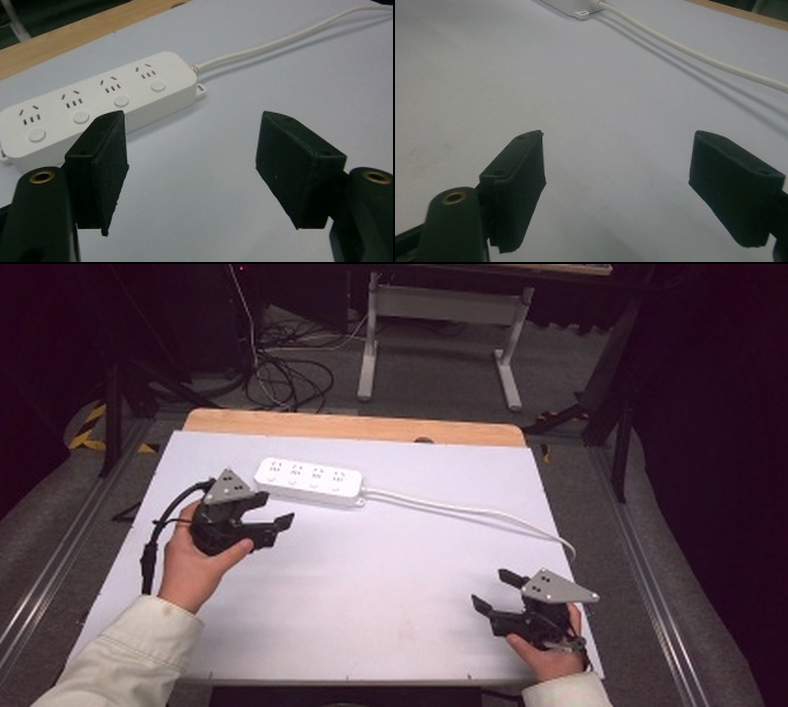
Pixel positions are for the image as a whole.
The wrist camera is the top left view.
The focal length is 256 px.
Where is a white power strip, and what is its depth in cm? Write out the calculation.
Position in the image: (95, 106)
Edge pixels: (1, 147), (196, 77)
Span in the image = sqrt((196 - 1)**2 + (147 - 77)**2) = 207 px
Actual span ~ 19.8 cm
Distance from the camera = focal length * actual span / span in the image = 256 * 19.8 / 207 = 24.5 cm
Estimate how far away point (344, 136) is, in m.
0.273
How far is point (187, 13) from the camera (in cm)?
43.0
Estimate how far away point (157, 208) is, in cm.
22.8
